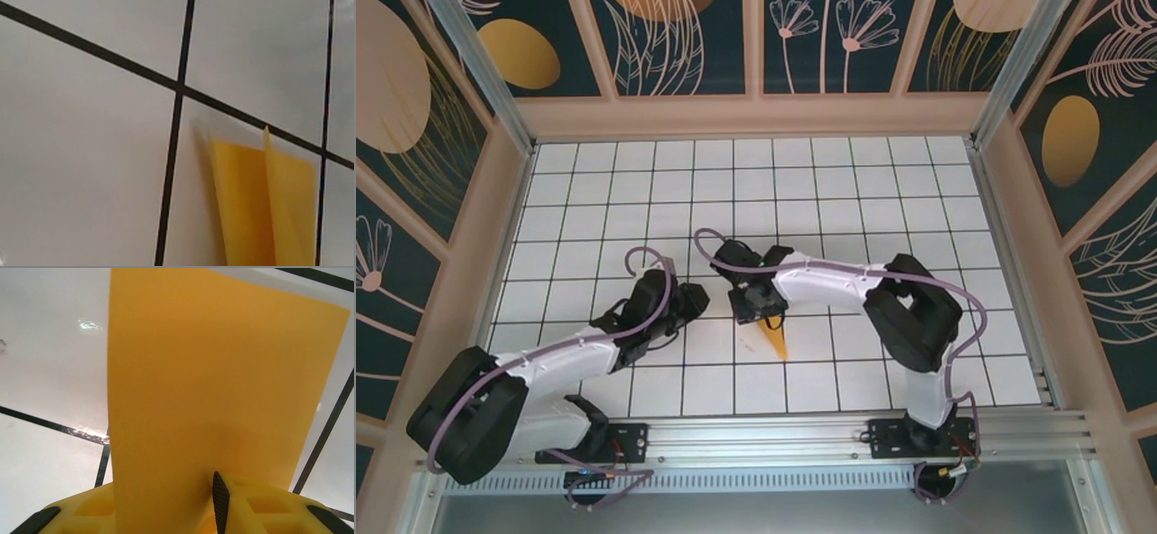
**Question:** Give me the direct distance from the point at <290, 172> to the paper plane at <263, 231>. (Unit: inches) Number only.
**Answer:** 1.3

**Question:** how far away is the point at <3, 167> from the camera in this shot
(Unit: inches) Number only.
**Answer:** 5.5

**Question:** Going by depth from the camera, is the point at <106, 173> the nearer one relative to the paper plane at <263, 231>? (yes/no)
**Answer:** yes

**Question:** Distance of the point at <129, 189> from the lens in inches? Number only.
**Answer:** 6.8

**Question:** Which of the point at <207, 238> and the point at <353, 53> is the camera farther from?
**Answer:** point at <353, 53>

